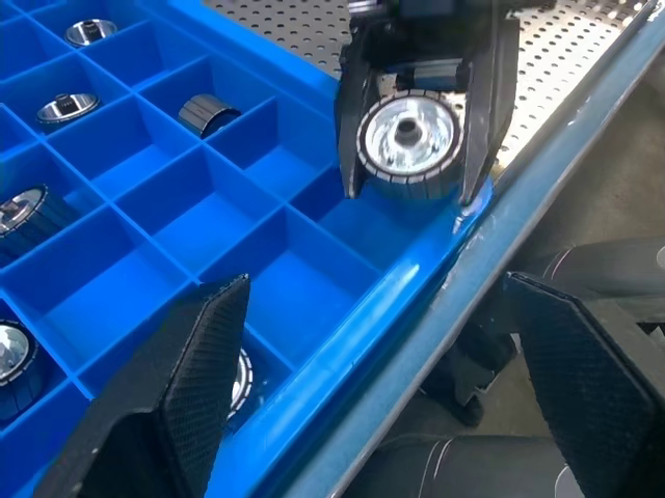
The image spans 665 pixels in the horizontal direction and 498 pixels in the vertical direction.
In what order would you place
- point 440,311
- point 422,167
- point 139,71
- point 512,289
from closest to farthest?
point 512,289, point 422,167, point 440,311, point 139,71

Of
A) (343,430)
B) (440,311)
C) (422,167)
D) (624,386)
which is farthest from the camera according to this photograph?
(440,311)

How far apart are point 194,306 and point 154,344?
1.2 centimetres

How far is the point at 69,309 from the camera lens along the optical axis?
0.604ft

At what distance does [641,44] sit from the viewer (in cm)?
36.7

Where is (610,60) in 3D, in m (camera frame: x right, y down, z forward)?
(0.246, -0.173, 0.353)

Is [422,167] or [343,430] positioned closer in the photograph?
[422,167]

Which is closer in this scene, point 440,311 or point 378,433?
point 378,433

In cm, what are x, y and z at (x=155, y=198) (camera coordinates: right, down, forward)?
(-8.7, -2.8, 19.9)

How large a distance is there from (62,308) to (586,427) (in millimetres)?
203

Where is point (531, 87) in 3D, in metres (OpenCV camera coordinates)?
(0.163, -0.137, 0.327)

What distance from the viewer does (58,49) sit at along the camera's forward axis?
250 mm

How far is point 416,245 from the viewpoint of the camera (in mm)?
170

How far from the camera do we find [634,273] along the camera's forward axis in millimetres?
407

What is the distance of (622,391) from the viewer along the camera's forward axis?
63 mm

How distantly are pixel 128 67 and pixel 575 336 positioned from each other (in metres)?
0.294

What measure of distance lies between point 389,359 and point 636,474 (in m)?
0.133

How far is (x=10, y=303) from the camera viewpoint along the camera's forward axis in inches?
6.00

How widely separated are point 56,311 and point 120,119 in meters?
0.108

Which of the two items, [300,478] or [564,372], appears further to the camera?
[300,478]

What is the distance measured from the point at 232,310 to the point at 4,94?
230 millimetres

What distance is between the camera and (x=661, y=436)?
57 millimetres

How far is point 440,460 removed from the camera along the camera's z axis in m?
0.347
